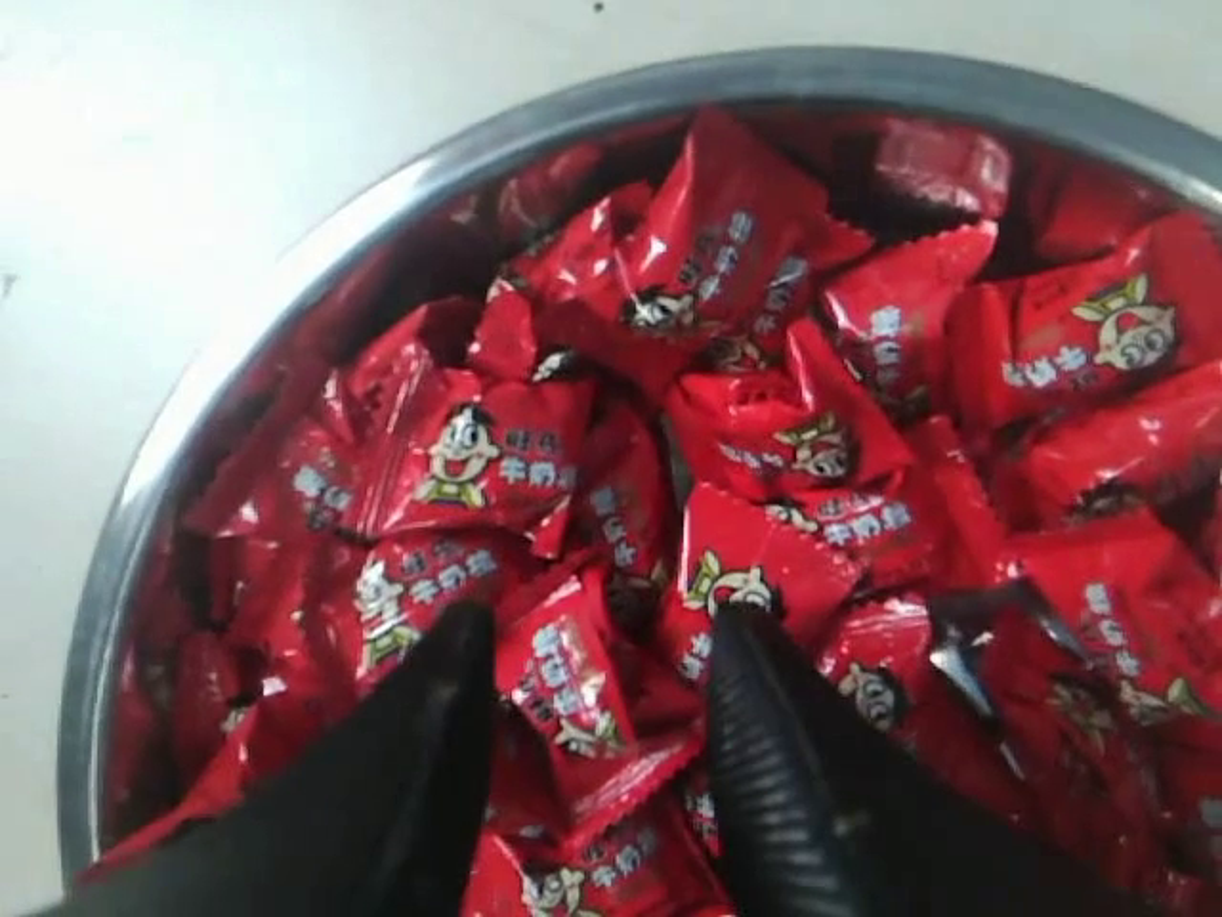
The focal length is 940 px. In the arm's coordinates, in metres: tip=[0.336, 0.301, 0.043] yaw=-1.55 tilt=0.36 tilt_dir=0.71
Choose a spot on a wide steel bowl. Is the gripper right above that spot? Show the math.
Wide steel bowl: at (384, 249)
Where the gripper would land: (657, 586)
Offset right in the picture ~ -0.045 m
Offset up in the picture ~ 0.056 m
Picture right, in the arm's axes = (cos(yaw), sin(yaw)) = (cos(-1.55), sin(-1.55)) = (0.021, -1.000)
Picture up, in the arm's axes = (-sin(yaw), cos(yaw)) = (1.000, 0.021)
Move = offset right * picture right + offset up * picture up = -0.045 * (0.021, -1.000) + 0.056 * (1.000, 0.021) = (0.055, 0.046) m
Goal = tip + move = (0.336, 0.301) + (0.055, 0.046) = (0.391, 0.347) m
Length of the move = sqrt(0.055**2 + 0.046**2) = 0.072 m
Lined up (within 0.02 m)? 0.072 >= 0.02, so no
